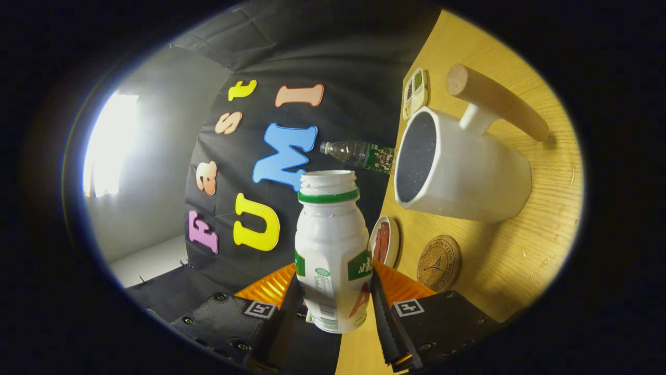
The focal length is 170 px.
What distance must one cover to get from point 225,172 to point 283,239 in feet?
1.669

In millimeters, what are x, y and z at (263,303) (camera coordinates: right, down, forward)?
(-39, 66, 65)

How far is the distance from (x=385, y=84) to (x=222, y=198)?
109.4cm

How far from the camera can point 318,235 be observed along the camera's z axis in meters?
0.094

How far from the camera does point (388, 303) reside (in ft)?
0.242

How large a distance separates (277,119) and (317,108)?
0.206 meters

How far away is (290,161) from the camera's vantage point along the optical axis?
740 millimetres

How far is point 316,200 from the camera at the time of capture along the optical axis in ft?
0.308

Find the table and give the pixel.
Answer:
(525, 245)

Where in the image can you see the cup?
[468, 176]

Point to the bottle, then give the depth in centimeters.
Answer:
(333, 250), 9.3 centimeters

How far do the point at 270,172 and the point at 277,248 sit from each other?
0.423 m

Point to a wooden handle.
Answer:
[497, 101]

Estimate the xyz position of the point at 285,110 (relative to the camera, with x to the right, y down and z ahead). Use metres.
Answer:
(-0.260, -0.476, 0.721)

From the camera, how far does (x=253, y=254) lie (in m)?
0.777

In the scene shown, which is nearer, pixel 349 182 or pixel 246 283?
pixel 349 182

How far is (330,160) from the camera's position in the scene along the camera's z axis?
73.4 cm

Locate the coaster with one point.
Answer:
(438, 263)

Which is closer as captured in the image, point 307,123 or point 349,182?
point 349,182

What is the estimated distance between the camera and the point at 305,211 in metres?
0.101

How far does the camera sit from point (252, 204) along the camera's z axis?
75.9 centimetres
